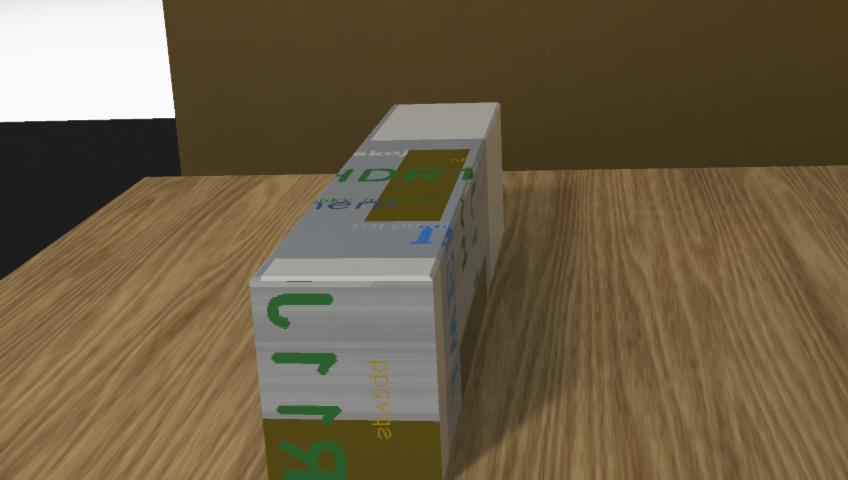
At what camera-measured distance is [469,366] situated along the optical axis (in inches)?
11.99

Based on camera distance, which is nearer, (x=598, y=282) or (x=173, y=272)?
(x=598, y=282)

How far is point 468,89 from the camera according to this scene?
1.912ft

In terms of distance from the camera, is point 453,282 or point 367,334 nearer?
point 367,334

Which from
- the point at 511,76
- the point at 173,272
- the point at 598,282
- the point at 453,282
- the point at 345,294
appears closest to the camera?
the point at 345,294

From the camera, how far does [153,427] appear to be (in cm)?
28.5

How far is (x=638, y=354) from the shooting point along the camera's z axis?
1.027 feet

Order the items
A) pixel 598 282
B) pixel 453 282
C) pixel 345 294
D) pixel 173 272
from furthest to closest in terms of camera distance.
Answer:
pixel 173 272
pixel 598 282
pixel 453 282
pixel 345 294

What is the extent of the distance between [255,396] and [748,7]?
13.88 inches

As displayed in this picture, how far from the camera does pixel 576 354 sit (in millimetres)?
315

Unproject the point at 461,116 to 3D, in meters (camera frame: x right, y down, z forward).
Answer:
(0.012, -0.040, 0.389)

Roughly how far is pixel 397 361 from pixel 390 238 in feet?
0.105

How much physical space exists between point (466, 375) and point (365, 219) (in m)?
0.049

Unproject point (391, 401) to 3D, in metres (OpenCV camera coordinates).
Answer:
(-0.007, 0.033, 0.246)

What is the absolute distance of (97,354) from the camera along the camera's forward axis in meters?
0.331

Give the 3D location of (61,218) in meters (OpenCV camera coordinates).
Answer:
(-1.037, -0.062, 3.410)

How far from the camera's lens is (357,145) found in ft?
1.963

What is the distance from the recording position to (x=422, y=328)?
0.240 metres

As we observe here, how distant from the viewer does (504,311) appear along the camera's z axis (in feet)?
1.142

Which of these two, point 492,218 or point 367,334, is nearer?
point 367,334

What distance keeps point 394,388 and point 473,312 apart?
74mm

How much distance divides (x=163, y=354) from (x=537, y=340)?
10.3cm

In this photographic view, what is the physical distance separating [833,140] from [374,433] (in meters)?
0.390
